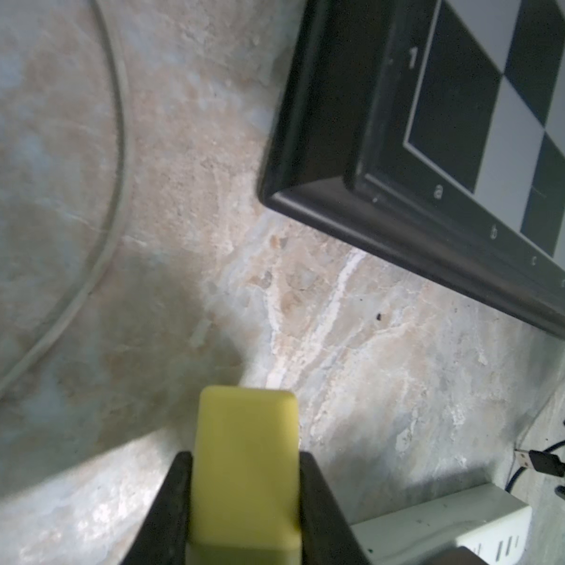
<question>If the hand sits mid-frame, which side of it, left or right, has more room to spare because of the white power strip at (479, 519)?</question>
<answer>left</answer>
<question>If something struck the white power strip at (479, 519) on its right as seen in the photo, would the white power strip at (479, 519) move toward the middle or the edge of the frame?</question>
<answer>the middle</answer>
